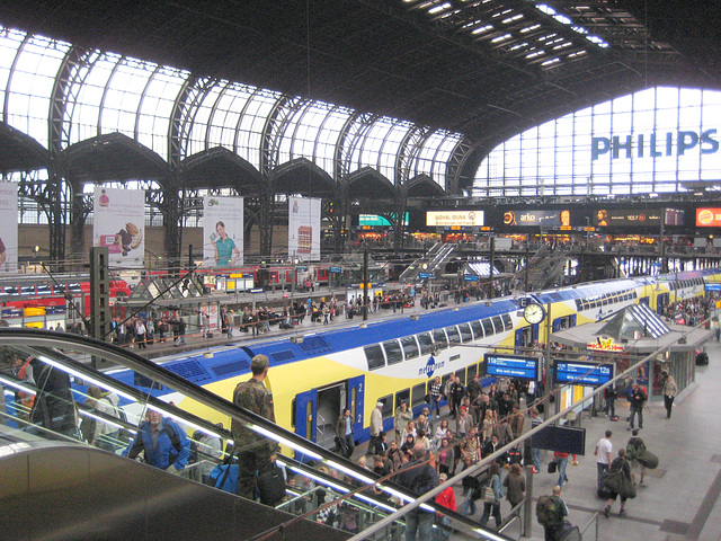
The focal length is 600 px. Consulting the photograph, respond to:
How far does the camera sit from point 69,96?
3494 cm

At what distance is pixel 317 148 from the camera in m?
56.8

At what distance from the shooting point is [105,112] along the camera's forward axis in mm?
38500

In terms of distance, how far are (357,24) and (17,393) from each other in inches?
1516

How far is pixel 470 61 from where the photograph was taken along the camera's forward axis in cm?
4888

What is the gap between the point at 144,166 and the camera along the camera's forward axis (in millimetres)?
45406

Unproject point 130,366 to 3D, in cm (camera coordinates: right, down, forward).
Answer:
(-169, 71, 437)

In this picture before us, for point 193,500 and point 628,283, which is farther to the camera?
point 628,283

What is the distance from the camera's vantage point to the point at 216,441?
5258mm

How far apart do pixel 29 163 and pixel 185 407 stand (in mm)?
40831

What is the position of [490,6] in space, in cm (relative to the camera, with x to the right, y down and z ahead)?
(863, -1752, 3959)

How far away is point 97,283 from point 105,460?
9506mm

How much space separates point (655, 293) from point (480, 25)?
2182cm

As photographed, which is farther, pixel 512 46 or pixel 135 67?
pixel 512 46

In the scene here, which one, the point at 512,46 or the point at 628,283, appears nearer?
the point at 628,283

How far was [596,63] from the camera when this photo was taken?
181ft

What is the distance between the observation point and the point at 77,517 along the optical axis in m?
3.92

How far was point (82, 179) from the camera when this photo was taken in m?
50.2

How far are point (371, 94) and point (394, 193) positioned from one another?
1636cm

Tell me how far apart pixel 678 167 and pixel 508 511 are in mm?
65257

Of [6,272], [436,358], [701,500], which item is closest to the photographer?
[701,500]

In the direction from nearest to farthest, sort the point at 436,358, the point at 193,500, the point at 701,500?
the point at 193,500 < the point at 701,500 < the point at 436,358

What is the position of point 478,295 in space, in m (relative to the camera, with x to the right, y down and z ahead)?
(8.86, 1.91, 44.94)
